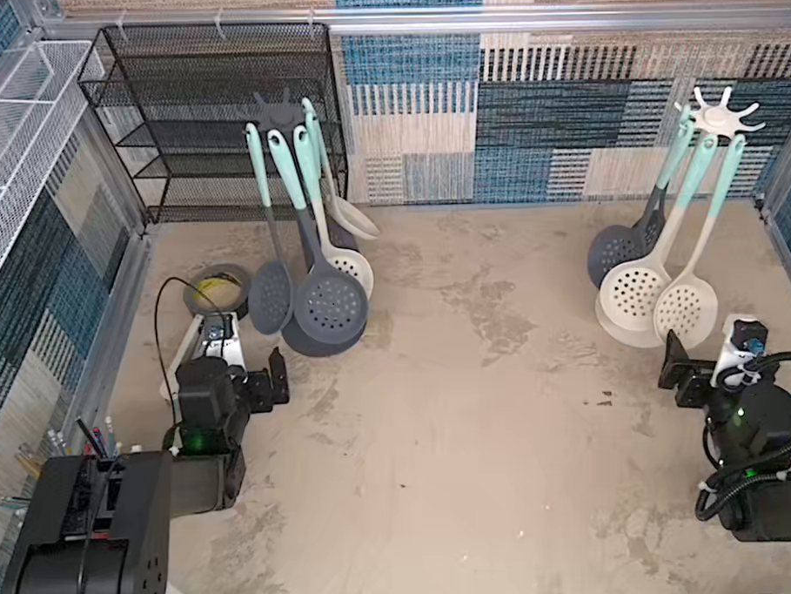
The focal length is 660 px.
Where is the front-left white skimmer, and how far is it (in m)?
(348, 268), 0.954 m
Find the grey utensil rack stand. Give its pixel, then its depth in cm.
(281, 116), 76.2 cm
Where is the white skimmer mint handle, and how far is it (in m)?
(354, 219), 1.065 m
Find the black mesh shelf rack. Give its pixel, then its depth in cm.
(177, 97), 108.2 cm
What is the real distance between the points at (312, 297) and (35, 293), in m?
0.404
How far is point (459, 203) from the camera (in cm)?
127.2
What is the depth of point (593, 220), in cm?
121.0
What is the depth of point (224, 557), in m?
0.847
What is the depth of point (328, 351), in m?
1.043
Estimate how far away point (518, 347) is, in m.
1.037
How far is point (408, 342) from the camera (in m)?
1.057
